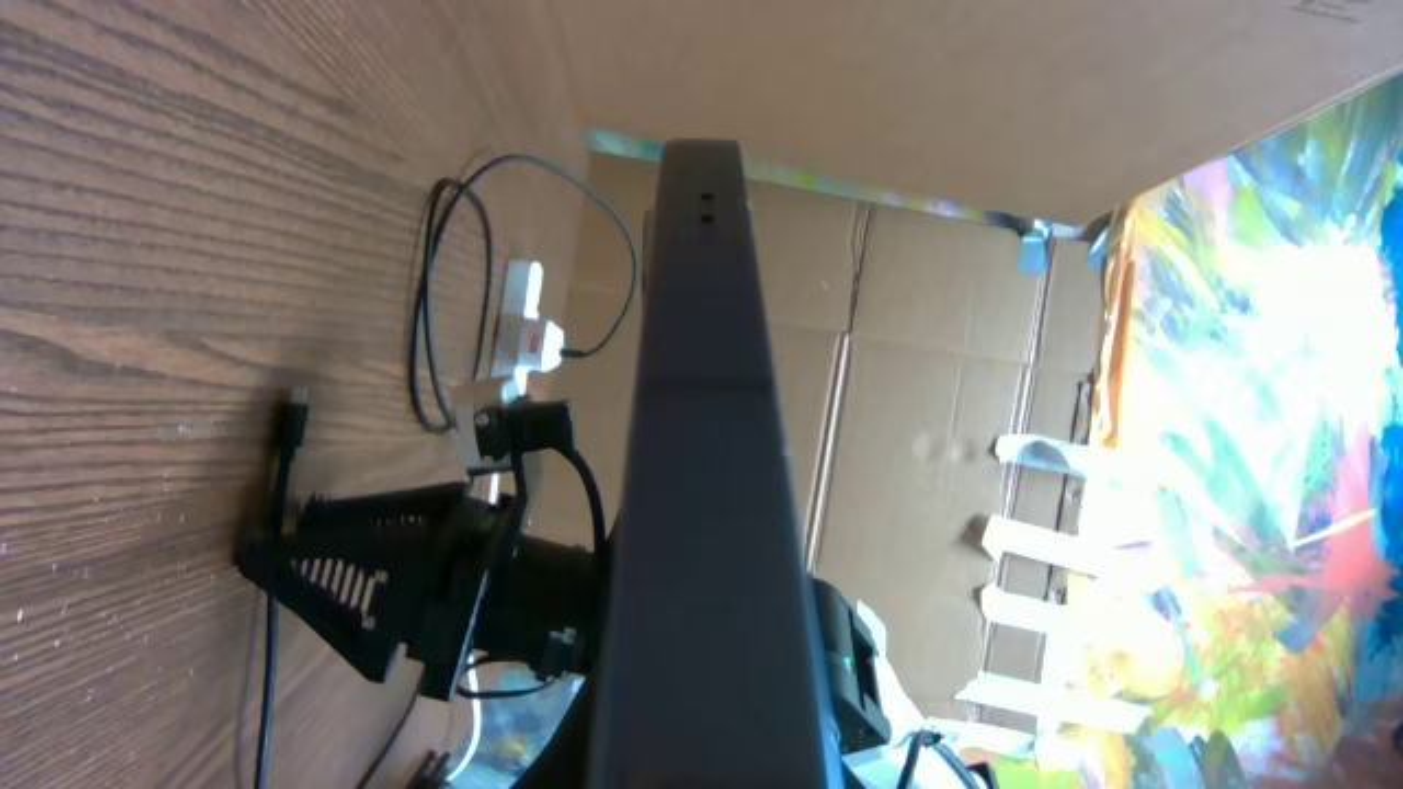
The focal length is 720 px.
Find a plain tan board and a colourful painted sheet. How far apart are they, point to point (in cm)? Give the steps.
Plain tan board: pixel (948, 296), depth ≈ 114.0 cm
Colourful painted sheet: pixel (1250, 406), depth ≈ 117.9 cm
Difference in the image plane ≈ 55.2 cm
Depth difference = 117.9 - 114.0 = 3.9 cm
Distance = √(difference in the image plane² + depth difference²) = √(55.2² + 3.9²) = 55.3 cm
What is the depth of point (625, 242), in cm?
111.9
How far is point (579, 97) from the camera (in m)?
0.925
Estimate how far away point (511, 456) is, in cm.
31.8
